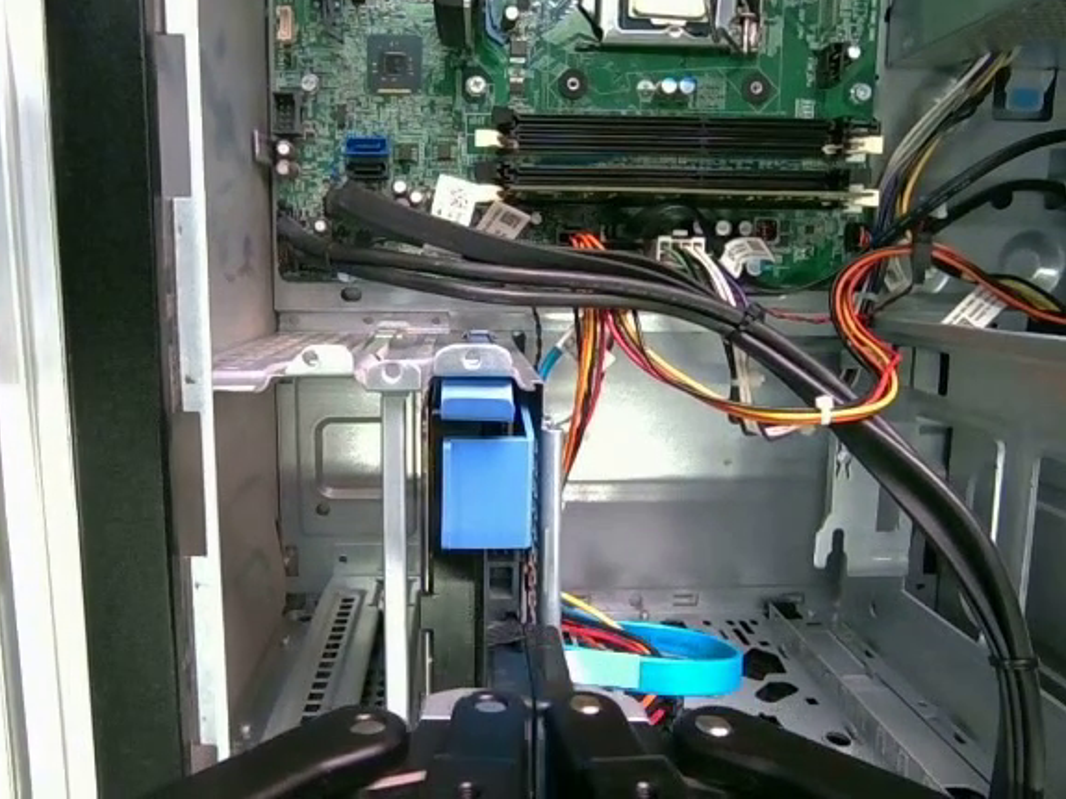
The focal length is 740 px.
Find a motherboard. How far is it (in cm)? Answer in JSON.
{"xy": [647, 75], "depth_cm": 29.4}
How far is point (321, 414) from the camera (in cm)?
32.1
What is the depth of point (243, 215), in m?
0.27
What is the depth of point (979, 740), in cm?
24.1
